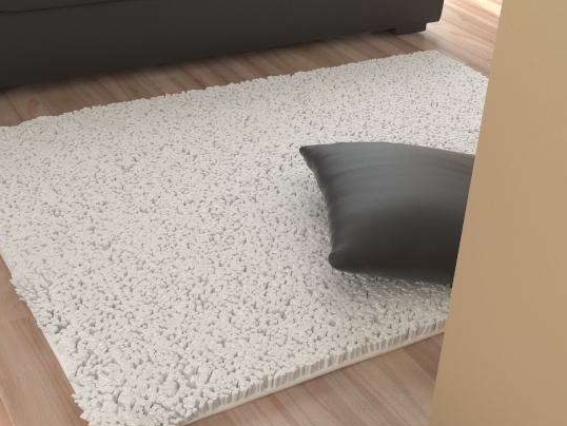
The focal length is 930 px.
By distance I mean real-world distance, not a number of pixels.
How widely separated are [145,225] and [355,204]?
1.85ft

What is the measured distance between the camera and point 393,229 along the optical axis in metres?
2.27

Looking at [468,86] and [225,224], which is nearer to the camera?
[225,224]

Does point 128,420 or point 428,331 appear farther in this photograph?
point 428,331

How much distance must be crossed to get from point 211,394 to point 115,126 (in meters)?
1.24

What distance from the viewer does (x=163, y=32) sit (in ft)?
10.9

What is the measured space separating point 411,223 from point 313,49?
1.66 m

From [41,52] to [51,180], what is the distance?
673 millimetres

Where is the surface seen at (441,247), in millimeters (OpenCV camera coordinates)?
(376, 78, 2279)

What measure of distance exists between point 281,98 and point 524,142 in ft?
7.07

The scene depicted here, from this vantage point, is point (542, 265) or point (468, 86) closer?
point (542, 265)

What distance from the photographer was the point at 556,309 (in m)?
1.16

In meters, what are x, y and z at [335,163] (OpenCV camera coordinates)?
(0.14, -0.13, 2.53)

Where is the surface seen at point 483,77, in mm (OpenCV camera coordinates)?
(767, -519, 3561)

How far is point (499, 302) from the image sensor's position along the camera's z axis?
1.24 m

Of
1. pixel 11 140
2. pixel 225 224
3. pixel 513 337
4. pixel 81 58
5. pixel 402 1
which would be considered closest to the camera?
pixel 513 337

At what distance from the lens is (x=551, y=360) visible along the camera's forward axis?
1188 millimetres

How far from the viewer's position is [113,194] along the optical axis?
8.53 feet

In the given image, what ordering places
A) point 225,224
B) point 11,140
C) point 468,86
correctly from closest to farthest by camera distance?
point 225,224 → point 11,140 → point 468,86

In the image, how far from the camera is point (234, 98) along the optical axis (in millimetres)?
3227

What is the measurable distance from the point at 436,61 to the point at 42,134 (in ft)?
5.30

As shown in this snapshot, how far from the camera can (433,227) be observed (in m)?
2.29

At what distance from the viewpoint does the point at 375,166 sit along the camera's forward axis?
2483 mm
